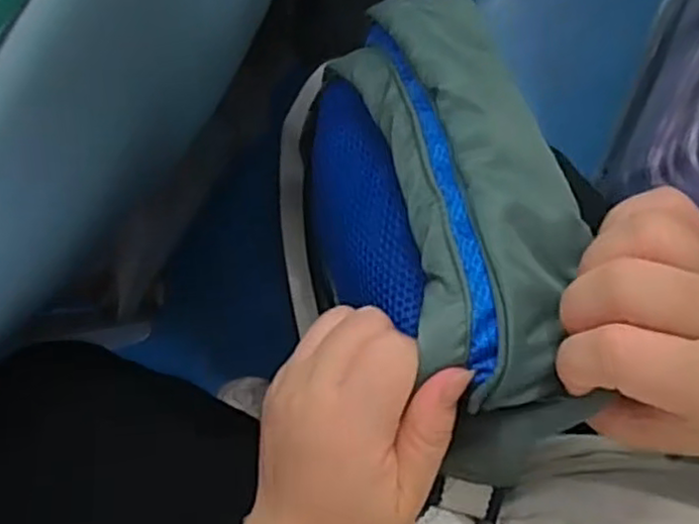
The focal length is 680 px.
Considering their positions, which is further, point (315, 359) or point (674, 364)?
point (315, 359)

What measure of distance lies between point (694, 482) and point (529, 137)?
0.629ft

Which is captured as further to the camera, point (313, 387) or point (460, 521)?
point (460, 521)

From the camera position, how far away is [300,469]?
27.3cm

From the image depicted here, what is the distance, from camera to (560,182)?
283 millimetres

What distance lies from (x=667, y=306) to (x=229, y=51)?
391 mm

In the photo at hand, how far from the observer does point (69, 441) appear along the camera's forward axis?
0.463 metres

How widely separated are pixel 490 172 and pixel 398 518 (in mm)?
139

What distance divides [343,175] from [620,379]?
0.172m

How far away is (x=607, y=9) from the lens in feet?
3.430

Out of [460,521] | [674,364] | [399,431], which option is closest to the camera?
[674,364]

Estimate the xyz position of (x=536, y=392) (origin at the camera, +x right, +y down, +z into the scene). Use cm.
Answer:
(6.9, 4.7, 26.6)

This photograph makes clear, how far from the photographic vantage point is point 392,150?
313 millimetres

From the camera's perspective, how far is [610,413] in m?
0.272

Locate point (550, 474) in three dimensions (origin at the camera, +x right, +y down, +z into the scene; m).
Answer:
(0.094, 0.099, 0.342)

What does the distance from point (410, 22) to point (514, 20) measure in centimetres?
80.9

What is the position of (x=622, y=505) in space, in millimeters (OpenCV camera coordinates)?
(121, 107, 327)

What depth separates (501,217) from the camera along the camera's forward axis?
0.881 ft

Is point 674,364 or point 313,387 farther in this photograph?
point 313,387

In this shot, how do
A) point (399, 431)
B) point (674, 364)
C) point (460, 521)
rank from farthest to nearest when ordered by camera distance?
point (460, 521), point (399, 431), point (674, 364)

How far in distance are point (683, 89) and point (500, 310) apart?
0.672 meters

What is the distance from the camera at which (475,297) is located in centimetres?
26.7

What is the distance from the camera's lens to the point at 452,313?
10.75 inches
